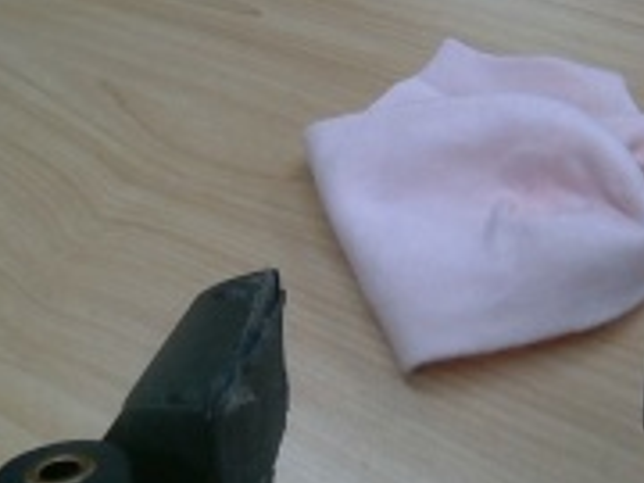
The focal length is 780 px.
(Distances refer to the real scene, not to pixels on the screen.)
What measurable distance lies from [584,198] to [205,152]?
121 millimetres

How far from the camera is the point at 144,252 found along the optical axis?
22.6cm

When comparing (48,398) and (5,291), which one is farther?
(5,291)

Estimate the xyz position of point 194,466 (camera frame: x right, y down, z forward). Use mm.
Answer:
(-11, 20, 69)

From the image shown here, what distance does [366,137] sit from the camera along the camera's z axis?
0.707 feet

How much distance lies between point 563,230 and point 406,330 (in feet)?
0.145

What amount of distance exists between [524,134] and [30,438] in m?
0.143

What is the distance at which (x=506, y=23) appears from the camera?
27.3 centimetres

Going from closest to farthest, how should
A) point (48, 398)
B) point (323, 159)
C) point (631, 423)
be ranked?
point (631, 423) → point (48, 398) → point (323, 159)

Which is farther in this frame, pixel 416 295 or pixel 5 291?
pixel 5 291

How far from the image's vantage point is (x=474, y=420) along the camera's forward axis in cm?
17.2

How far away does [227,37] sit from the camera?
0.294m

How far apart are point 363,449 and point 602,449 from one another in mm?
53

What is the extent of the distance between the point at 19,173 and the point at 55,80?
0.048 meters

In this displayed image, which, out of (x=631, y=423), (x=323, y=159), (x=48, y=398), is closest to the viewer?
(x=631, y=423)

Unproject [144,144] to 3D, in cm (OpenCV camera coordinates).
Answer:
(-5.6, -3.1, 25.9)

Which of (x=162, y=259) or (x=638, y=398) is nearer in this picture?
(x=638, y=398)

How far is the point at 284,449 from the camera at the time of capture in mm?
176

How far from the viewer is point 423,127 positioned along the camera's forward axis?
211 mm

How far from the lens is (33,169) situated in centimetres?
25.9

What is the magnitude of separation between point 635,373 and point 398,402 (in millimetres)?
55

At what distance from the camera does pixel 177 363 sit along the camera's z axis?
77mm

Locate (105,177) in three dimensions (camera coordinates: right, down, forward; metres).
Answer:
(-0.066, -0.020, 0.252)
